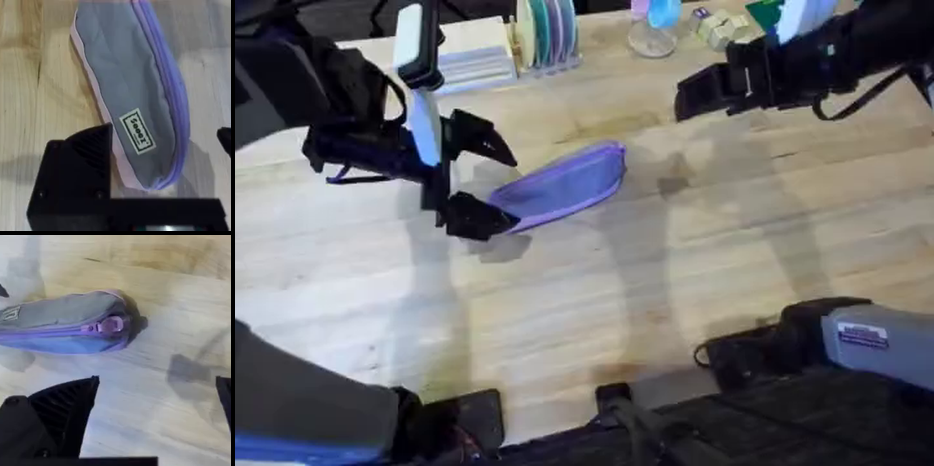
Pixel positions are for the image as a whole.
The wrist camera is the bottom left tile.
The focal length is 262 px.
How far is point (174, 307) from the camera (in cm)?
35.4
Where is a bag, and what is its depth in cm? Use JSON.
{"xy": [59, 321], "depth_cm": 30.4}
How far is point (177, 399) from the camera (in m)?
0.366
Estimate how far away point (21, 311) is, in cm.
34.6
